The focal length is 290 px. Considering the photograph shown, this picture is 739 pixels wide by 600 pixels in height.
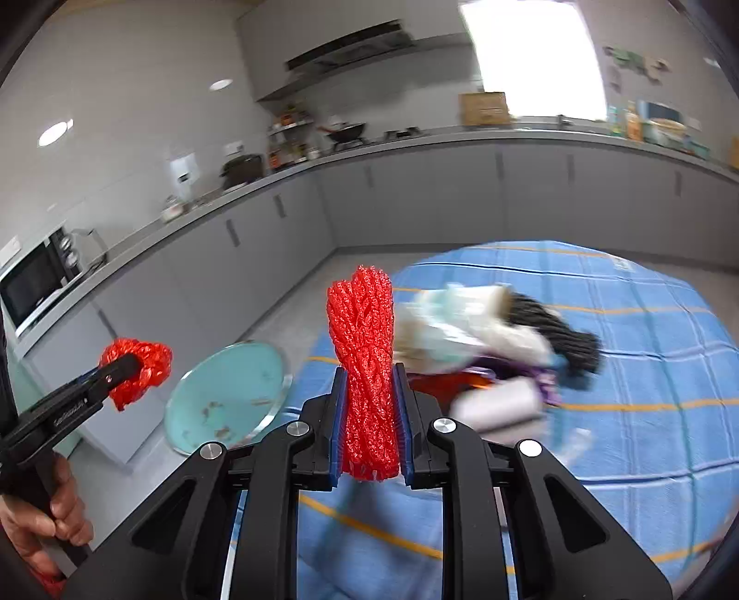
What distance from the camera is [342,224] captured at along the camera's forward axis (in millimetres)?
2069

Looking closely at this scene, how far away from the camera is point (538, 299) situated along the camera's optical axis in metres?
0.345

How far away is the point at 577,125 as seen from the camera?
128.1cm

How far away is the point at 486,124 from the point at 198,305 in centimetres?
212.2

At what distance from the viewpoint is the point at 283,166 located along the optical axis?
2221 mm

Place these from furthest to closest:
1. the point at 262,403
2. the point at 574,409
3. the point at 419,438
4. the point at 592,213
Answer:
the point at 592,213 > the point at 262,403 > the point at 574,409 > the point at 419,438

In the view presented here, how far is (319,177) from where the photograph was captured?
6.219 ft

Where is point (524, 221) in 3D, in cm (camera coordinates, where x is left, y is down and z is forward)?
(-96.3, -49.6, 148.6)

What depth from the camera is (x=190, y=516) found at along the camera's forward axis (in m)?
0.040

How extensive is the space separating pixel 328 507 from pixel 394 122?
2387 mm

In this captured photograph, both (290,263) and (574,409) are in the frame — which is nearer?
(574,409)

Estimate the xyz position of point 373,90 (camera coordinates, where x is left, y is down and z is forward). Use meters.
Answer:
(-0.070, -1.706, 1.828)

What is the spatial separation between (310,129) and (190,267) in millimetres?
1822

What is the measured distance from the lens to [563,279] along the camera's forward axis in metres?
0.360

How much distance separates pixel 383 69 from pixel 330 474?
2.491 metres

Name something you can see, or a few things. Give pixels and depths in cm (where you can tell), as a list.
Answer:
- red net (365, 369)
- bin (227, 397): 46.0 cm

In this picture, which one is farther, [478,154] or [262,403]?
[478,154]

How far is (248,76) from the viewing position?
5.709 feet
